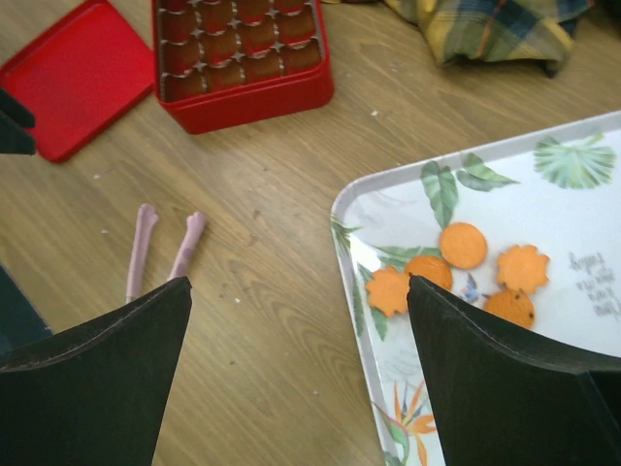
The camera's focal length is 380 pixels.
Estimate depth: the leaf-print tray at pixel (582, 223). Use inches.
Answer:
13.4
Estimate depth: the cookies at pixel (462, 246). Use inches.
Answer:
13.6
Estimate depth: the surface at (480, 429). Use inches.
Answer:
3.4
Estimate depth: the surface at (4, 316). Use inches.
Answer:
16.5
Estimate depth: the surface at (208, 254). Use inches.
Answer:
15.7
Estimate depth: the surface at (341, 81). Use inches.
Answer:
16.8
